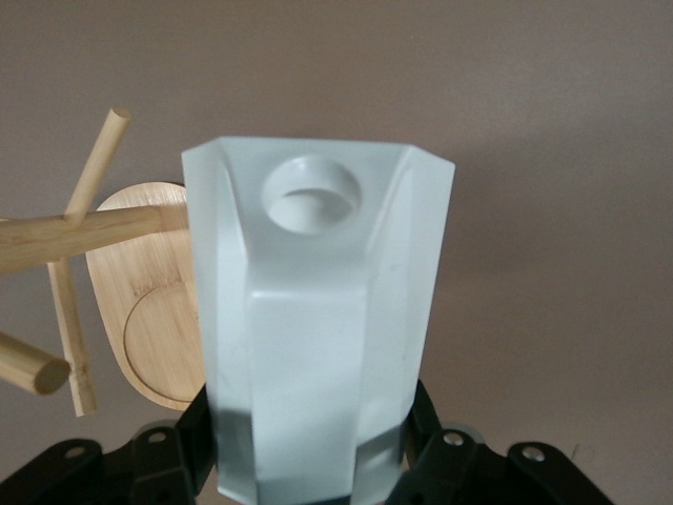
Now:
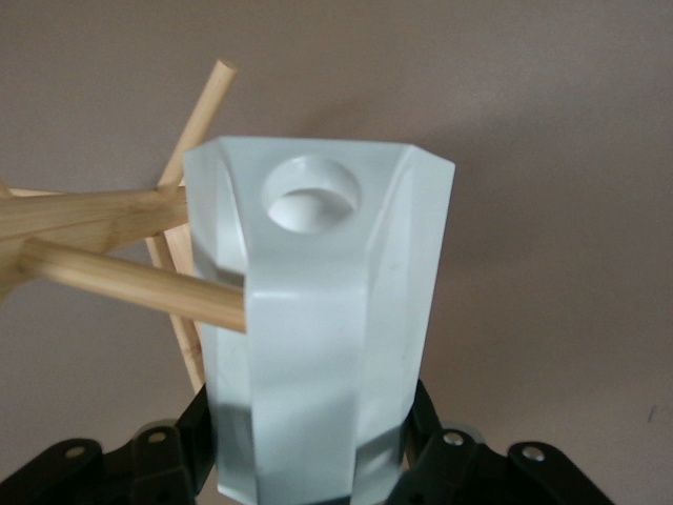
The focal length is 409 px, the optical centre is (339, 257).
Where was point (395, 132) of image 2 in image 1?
hidden
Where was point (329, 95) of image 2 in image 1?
[269, 129]
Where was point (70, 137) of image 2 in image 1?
[18, 152]
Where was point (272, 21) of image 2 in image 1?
[218, 57]
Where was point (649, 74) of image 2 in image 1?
[575, 128]
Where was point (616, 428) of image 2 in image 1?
hidden
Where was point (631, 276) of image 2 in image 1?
[556, 318]
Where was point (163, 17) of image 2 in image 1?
[114, 47]
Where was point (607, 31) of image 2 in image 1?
[535, 86]
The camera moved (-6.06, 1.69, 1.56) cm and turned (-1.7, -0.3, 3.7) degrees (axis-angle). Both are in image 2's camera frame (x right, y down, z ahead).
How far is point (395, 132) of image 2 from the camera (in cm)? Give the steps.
In image 1: hidden, so can't triangulate
Estimated depth ~ 35.6 cm
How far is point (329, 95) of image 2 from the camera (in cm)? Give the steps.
In image 1: (269, 129)
Lens distortion: small
With the camera's turn undone = (269, 129) rotated by (1.7, 0.3, -3.7) degrees = (262, 120)
Disparity in x = 262 - 329 = -67 px
Pixels from centre = 262 - 339 = -77 px
Depth = (focal length * move right - pixels from centre * move ahead) / disparity = (409 * (-6.06) - (-77) * 1.56) / (-67) = (-2478.54 - (-120.12)) / (-67) = -2358.42 / (-67) = 35.2 cm
